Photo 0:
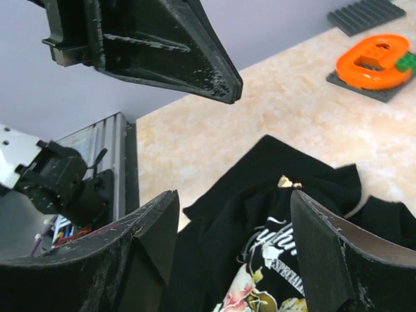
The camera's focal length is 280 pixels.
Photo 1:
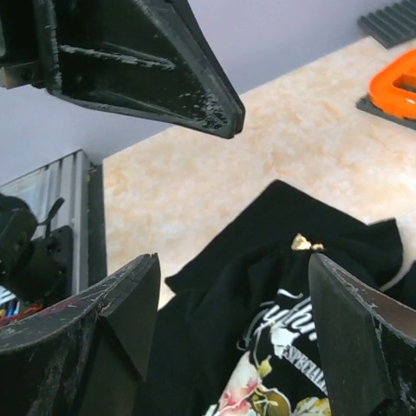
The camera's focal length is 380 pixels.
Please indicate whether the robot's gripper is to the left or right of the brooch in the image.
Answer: Left
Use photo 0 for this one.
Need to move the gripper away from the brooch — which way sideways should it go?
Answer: Left
